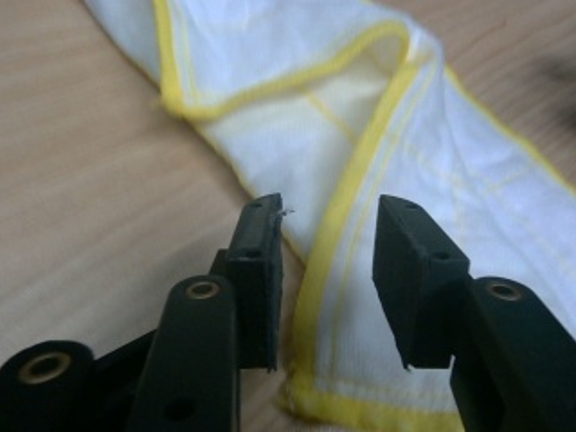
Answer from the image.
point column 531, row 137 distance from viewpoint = 19 centimeters
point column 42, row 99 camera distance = 15 centimeters
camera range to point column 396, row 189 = 15 centimeters
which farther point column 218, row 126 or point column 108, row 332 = point column 218, row 126
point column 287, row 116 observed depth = 15 centimeters
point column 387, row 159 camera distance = 15 centimeters
